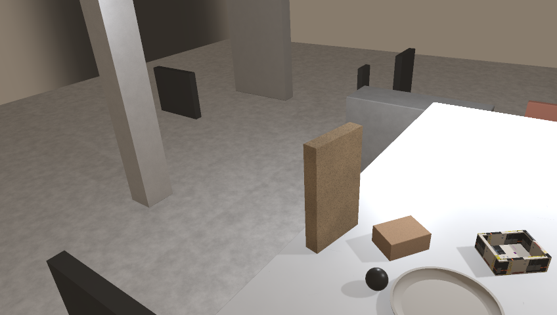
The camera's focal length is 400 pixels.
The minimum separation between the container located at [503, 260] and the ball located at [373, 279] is 19.8 cm.
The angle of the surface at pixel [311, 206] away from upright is 0°.
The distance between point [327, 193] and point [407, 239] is 17.7 cm.
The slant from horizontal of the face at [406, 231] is 0°.
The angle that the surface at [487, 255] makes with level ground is 90°.
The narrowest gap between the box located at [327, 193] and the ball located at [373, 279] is 11.4 cm.
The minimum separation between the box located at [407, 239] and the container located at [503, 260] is 8.9 cm.
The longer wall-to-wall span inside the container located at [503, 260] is 8.2 cm.
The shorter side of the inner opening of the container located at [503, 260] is 6.6 cm.
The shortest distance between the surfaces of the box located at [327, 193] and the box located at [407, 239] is 5.4 cm.
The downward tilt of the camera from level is 28°.
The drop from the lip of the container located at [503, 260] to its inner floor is 2.9 cm.
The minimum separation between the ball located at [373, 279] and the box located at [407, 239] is 5.5 cm.
